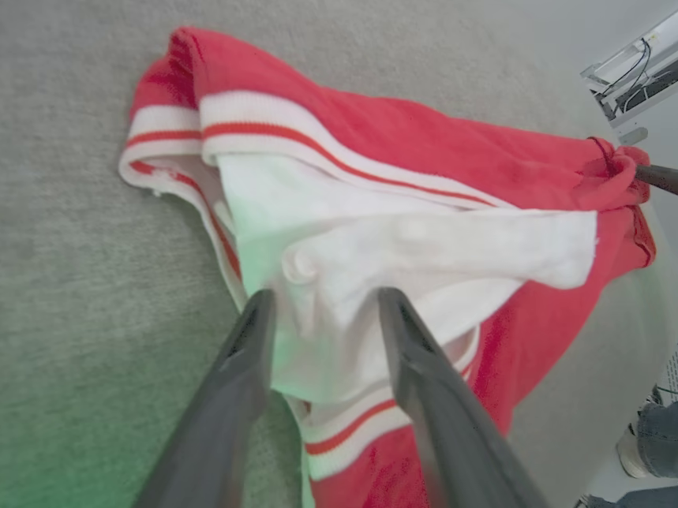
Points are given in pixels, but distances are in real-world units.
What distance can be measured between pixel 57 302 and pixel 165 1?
0.133m

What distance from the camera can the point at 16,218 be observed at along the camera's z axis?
0.342 feet

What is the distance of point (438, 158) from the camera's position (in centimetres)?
19.9

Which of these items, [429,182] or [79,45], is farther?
[429,182]

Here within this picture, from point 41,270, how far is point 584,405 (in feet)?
0.882

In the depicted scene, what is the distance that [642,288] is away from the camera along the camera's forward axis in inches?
12.95

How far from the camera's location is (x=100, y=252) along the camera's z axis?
11.2 centimetres

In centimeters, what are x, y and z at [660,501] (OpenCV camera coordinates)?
(44.5, 34.4, 53.8)

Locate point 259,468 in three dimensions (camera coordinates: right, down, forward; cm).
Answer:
(-2.4, 6.5, 11.9)

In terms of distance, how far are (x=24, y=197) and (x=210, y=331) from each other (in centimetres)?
6.5

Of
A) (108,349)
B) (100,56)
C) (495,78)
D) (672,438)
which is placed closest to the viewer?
(108,349)

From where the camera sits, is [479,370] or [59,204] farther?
[479,370]

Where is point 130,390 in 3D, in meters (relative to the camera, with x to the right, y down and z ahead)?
(-0.057, 0.037, 0.106)

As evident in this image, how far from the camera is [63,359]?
0.100m

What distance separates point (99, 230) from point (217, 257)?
1.39 inches

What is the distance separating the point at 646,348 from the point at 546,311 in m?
0.153

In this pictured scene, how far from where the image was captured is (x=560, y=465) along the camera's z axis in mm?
203

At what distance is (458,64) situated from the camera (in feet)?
0.884

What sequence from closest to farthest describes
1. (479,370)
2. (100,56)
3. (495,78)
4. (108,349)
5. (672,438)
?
(108,349) → (100,56) → (479,370) → (495,78) → (672,438)

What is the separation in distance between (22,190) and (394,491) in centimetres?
15.2

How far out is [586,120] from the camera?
369 millimetres

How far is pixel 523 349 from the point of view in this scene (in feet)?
0.650

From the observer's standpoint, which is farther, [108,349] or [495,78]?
[495,78]
